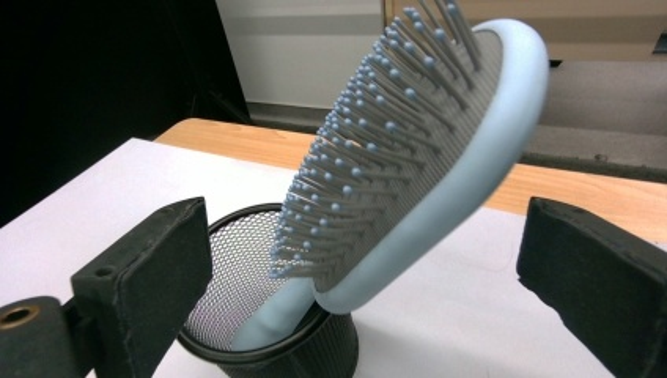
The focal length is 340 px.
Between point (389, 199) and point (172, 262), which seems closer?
point (172, 262)

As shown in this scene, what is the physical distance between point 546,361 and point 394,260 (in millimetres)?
174

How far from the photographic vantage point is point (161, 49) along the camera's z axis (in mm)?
1319

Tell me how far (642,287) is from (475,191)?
0.111ft

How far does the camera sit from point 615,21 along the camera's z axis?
0.97m

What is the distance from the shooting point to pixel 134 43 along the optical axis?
4.082 feet

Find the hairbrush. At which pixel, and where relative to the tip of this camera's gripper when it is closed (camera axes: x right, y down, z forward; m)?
(425,150), offset (0.014, -0.018, -0.027)

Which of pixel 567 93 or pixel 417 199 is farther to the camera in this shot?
pixel 567 93

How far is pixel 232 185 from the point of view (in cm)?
38.0

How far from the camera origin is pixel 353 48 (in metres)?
1.32

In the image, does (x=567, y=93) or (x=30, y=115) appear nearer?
(x=30, y=115)

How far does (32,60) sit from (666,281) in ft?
4.71

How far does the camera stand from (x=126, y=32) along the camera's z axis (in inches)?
47.77

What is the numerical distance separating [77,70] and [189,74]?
36.3cm

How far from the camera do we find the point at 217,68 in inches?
54.05

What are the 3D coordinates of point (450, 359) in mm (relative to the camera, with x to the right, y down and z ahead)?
(74, 106, 212)

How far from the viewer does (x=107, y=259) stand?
0.06 meters

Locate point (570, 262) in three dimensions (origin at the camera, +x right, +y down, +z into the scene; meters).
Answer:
(0.055, 0.017, 0.078)
